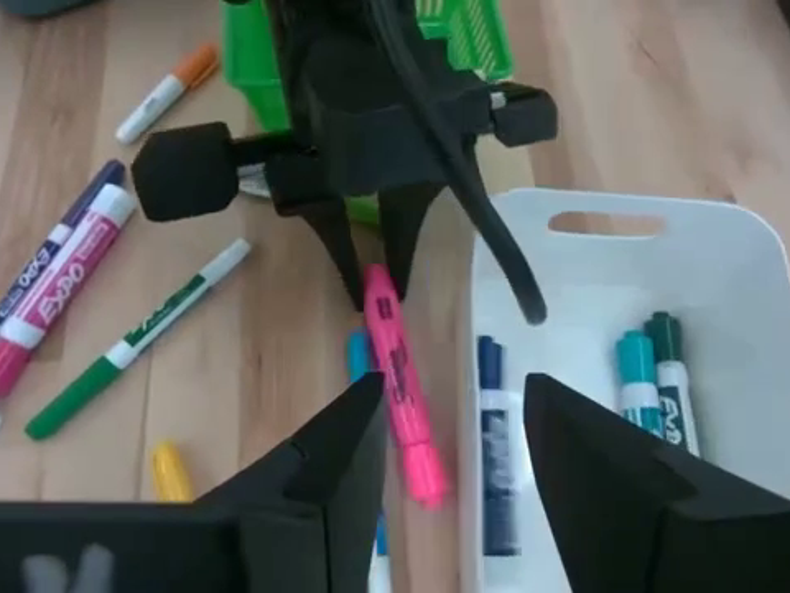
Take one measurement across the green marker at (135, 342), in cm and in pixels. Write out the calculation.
Actual span ≈ 13.4 cm
Edge pixels: (31, 436), (247, 243)
Span in pixels = √((247 − 31)² + (436 − 243)²) = 290 px
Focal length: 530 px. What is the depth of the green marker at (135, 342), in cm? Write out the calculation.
Distance = focal length × actual span ÷ span in pixels = 530 × 13.4 ÷ 290 = 24.5 cm
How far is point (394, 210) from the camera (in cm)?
24.7
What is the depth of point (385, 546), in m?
0.240
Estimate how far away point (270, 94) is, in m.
0.269
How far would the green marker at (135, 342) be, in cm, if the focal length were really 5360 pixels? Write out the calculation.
Distance = focal length × actual span ÷ span in pixels = 5360 × 13.4 ÷ 290 = 247.7 cm
